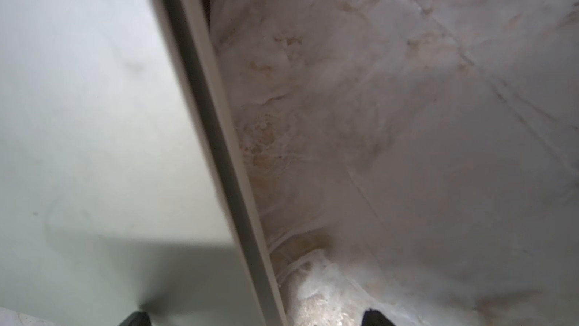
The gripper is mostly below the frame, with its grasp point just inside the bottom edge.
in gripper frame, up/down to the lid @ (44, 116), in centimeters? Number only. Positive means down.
-7.6
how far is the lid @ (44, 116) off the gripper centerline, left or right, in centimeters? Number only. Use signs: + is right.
-4.5
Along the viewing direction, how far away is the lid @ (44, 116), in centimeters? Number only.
5.1
